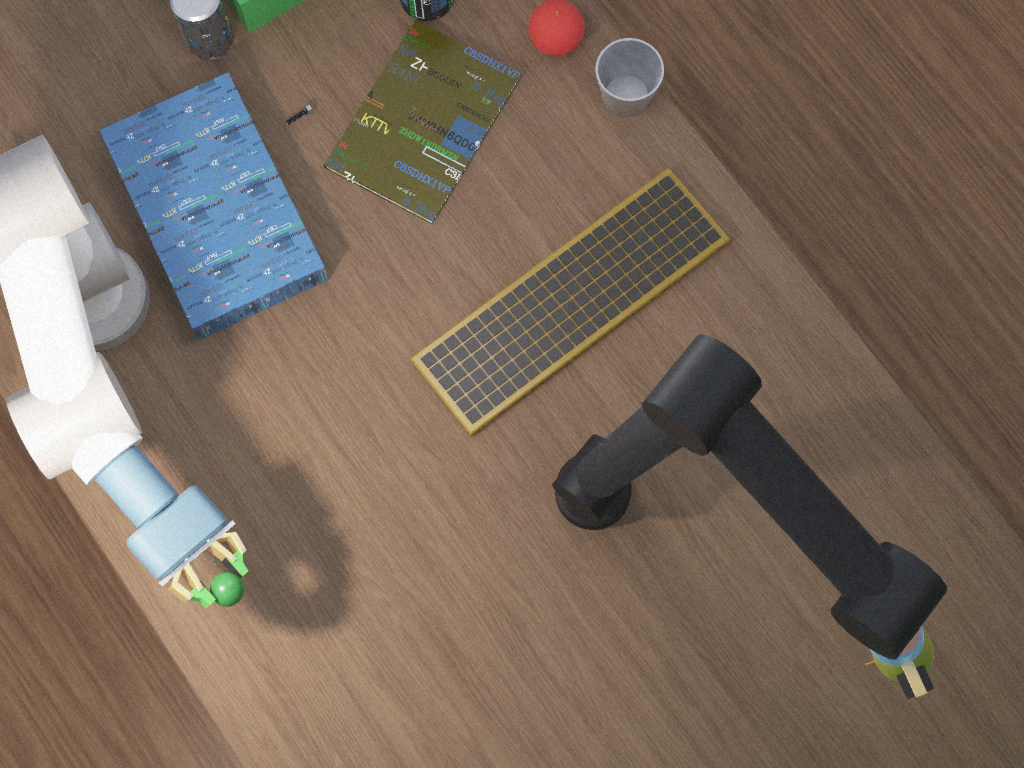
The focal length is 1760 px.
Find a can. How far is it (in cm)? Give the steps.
Position in the image: (204, 27)
Opposite edges: (182, 33), (227, 17)
Size in the image = √((227 - 182)² + (33 - 17)²) = 48 px
Actual size ≈ 6.4 cm
Depth = focal length × actual size / size in the image = 1760 × 6.4 / 48 = 234.7 cm
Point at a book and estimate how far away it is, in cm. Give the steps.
Position in the image: (422, 121)
Opposite edges: (377, 195), (467, 46)
Size in the image = √((467 - 377)² + (195 - 46)²) = 174 px
Actual size ≈ 24.7 cm
Depth = focal length × actual size / size in the image = 1760 × 24.7 / 174 = 249.8 cm
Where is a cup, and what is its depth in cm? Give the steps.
Position in the image: (629, 75)
Opposite edges: (630, 38), (630, 116)
Size in the image = 116 - 38 = 78 px
Actual size ≈ 10.3 cm
Depth = focal length × actual size / size in the image = 1760 × 10.3 / 78 = 232.4 cm
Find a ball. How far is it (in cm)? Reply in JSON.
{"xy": [227, 589], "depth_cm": 201.3}
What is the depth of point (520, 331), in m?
2.293
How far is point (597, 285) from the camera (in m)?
2.309
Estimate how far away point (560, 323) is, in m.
2.299
